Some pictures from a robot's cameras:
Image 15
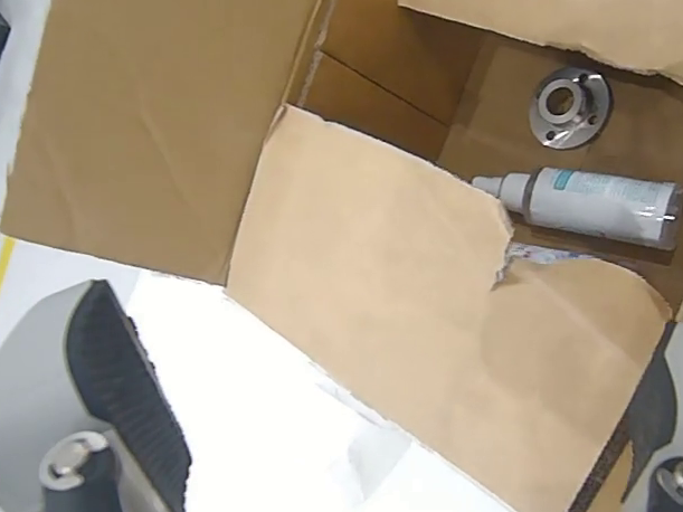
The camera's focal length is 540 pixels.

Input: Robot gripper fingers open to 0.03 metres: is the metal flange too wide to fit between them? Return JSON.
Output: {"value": true}
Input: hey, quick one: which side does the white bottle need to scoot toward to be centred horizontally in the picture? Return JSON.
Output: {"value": "left"}
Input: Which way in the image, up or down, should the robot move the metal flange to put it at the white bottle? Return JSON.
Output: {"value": "down"}
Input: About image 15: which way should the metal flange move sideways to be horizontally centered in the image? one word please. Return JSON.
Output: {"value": "left"}
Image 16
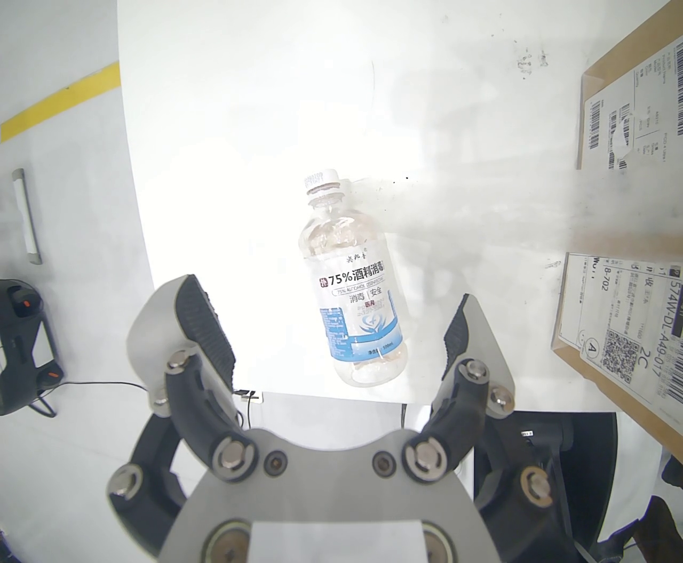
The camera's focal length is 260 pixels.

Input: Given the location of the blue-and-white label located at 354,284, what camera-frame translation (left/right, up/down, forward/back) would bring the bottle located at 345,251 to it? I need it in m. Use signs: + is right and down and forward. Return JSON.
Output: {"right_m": 0.007, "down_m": 0.024, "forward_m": 0.004}
